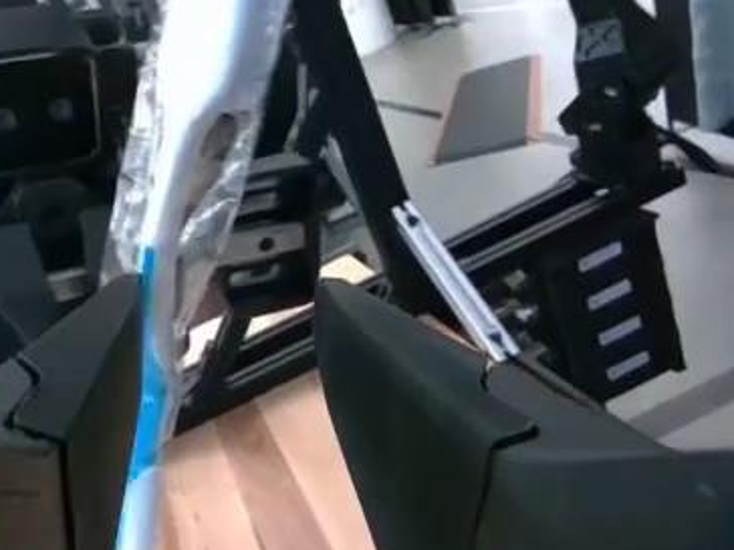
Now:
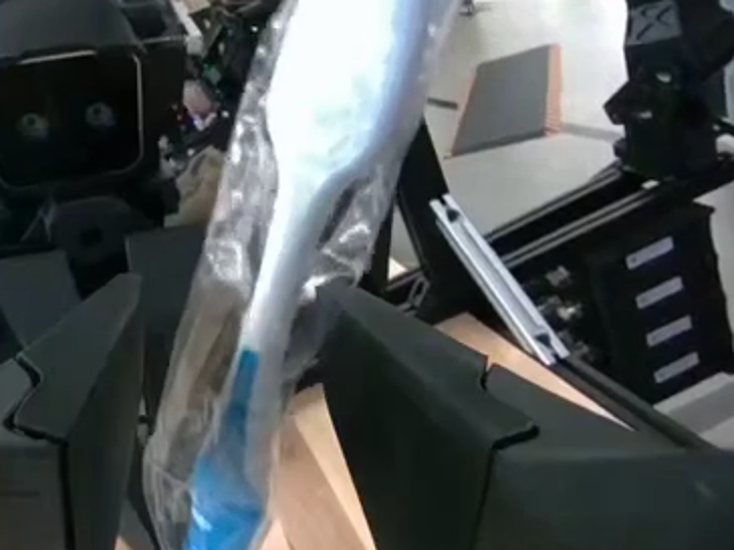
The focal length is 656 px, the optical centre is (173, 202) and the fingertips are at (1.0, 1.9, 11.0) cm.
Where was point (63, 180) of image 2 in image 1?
[30, 166]
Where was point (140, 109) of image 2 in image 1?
[96, 106]
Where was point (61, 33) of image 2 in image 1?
[26, 37]
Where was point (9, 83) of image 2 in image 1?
out of view
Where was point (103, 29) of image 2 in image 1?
[62, 34]
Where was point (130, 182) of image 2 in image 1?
[87, 168]
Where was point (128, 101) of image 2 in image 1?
[85, 98]
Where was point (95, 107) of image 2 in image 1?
[57, 102]
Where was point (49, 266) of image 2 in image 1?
[15, 237]
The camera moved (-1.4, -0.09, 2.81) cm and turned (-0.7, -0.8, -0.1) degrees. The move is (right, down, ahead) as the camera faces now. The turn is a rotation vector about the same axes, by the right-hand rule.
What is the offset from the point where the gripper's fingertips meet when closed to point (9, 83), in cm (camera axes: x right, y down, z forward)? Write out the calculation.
Same point in image 1: out of view, so can't triangulate
Estimated depth ≈ 17.1 cm
Right of the camera = (x − centre x) × depth ÷ focal length = (9 − 173) × 17.1 ÷ 656 = -4.3 cm
Down from the camera = (y − centre y) × depth ÷ focal length = (83 − 202) × 17.1 ÷ 656 = -3.1 cm
Offset = (right, down, depth) − fingertips = (-4.3, -3.1, 17.1) − (1.0, 1.9, 11.0) = (-5.3, -5.0, 6.1) cm
Is that point where the fingertips would close? no
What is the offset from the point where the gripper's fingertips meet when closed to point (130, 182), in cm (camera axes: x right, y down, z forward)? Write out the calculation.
Same point in image 1: (87, 168)
Lens distortion: small
Corrected for the turn = (87, 168) rotated by (0.7, 0.8, 0.1) degrees = (96, 160)
Parallax in x = 96 − 130 = -34 px
Pixels from centre = 96 − 173 = -77 px
Depth = (focal length × move right − pixels from centre × move ahead) ÷ parallax = (656 × (-1.4) − (-77) × 2.81) ÷ (-34) = (-918.4 − (-216.37)) ÷ (-34) = -702.03 ÷ (-34) = 20.6 cm
Right of the camera = (x − centre x) × depth ÷ focal length = (130 − 173) × 20.6 ÷ 656 = -1.4 cm
Down from the camera = (y − centre y) × depth ÷ focal length = (182 − 202) × 20.6 ÷ 656 = -0.6 cm
Offset = (right, down, depth) − fingertips = (-1.4, -0.6, 20.6) − (1.0, 1.9, 11.0) = (-2.4, -2.5, 9.6) cm
Is that point where the fingertips would close? no
